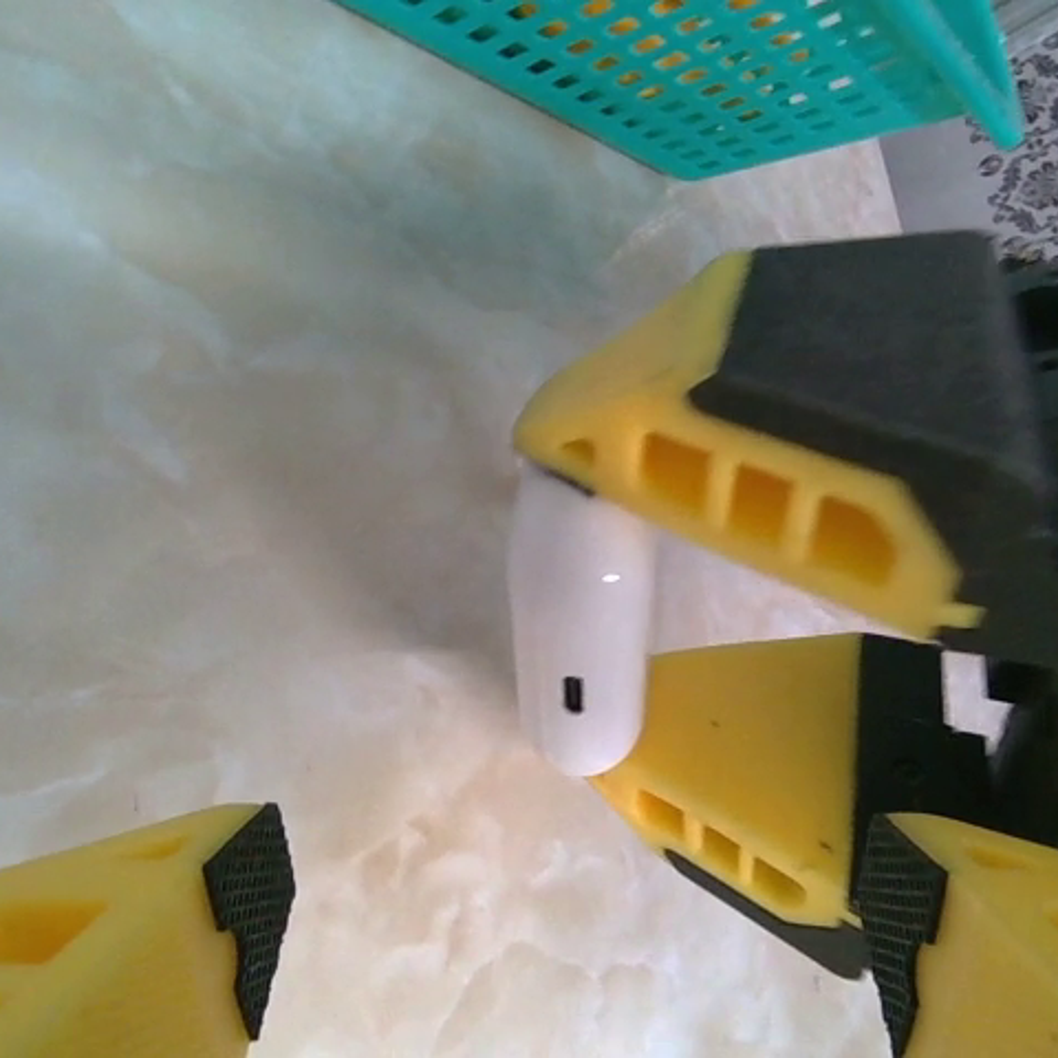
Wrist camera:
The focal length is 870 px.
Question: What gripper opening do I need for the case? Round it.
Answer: 0.02 m

